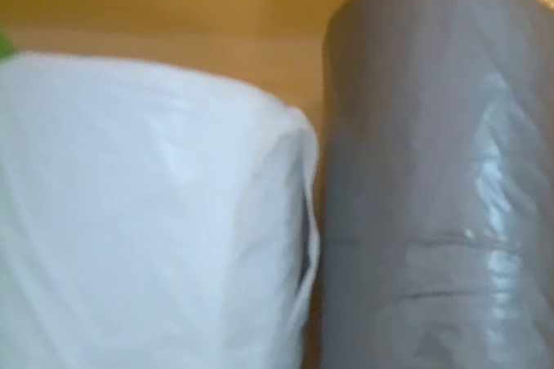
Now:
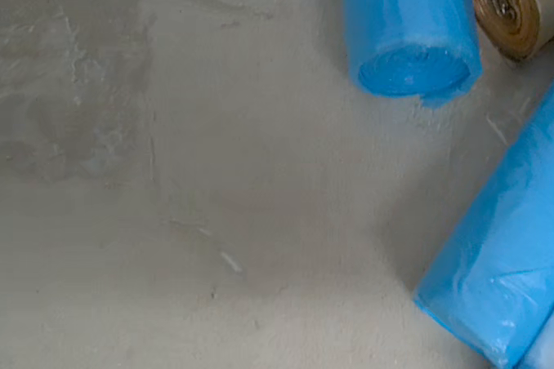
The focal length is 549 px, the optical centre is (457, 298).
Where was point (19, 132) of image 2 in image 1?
out of view
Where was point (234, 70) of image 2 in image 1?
out of view
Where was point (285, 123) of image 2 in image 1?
out of view
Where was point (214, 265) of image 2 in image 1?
out of view
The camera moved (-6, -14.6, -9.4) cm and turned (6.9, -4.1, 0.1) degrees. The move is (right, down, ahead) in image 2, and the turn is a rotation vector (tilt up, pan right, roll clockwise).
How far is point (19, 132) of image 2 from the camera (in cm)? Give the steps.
Match in image 1: out of view, so can't triangulate
Depth ≈ 19.1 cm
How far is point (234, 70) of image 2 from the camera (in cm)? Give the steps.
Match in image 1: out of view, so can't triangulate
Depth ≈ 20.4 cm
